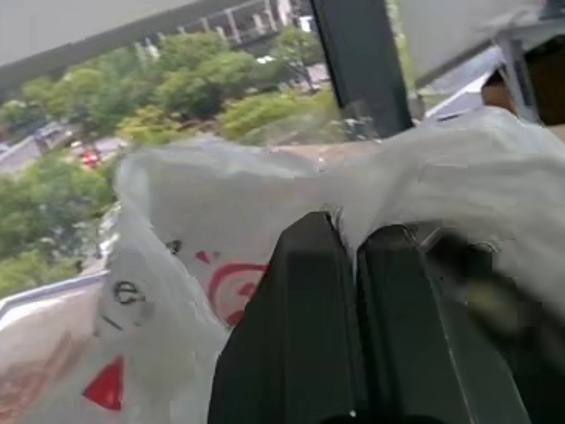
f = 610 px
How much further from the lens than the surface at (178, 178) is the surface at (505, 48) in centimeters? 99.0
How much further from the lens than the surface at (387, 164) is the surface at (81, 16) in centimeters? 65.7
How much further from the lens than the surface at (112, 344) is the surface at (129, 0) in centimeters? 67.3
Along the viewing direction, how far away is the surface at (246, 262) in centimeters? 12.4
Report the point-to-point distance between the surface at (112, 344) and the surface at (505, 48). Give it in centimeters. 113.1
